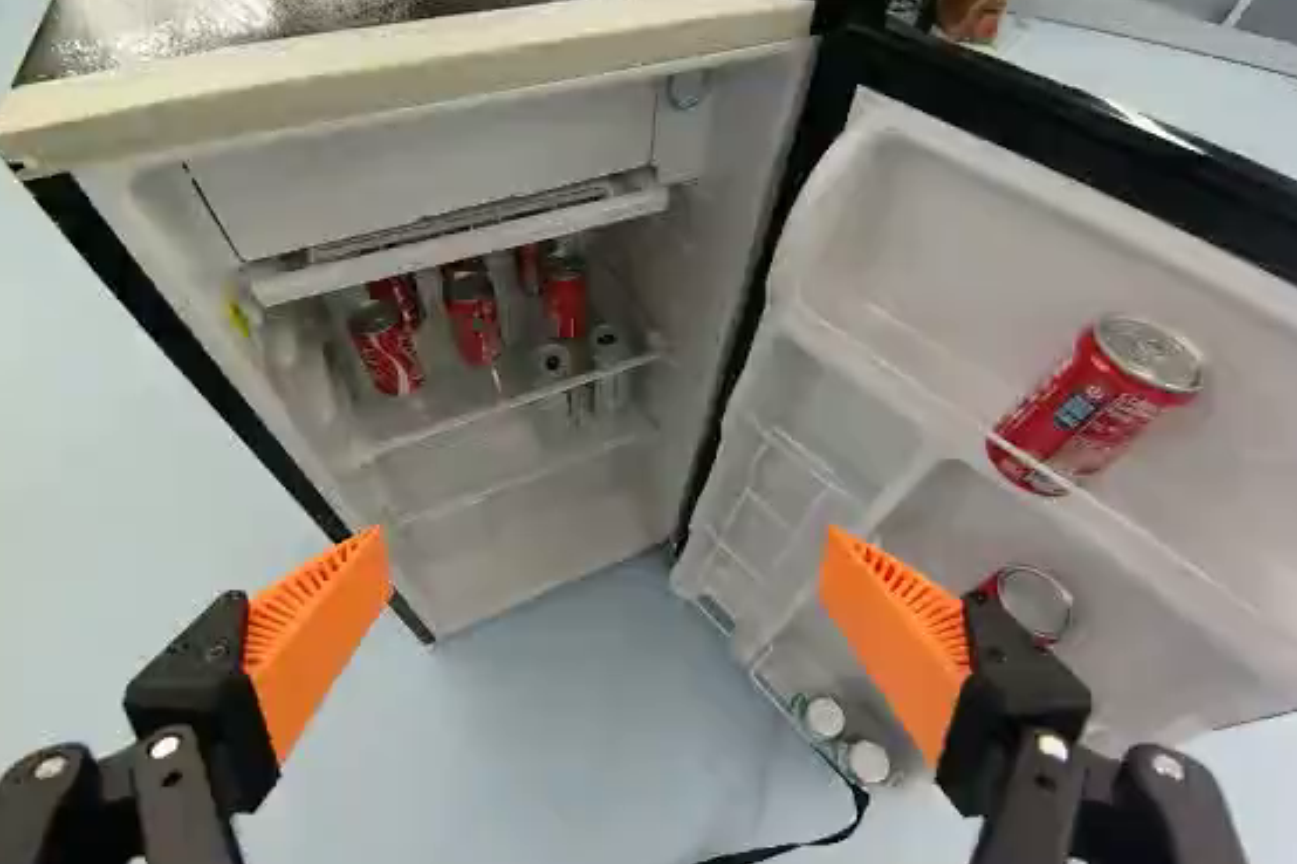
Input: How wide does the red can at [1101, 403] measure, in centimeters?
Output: Probably around 5.0 cm.
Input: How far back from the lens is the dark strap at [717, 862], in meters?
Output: Approximately 0.712 m.
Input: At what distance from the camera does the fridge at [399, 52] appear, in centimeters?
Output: Looks like 28.3 cm.
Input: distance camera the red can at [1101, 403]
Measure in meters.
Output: Looks like 0.280 m.
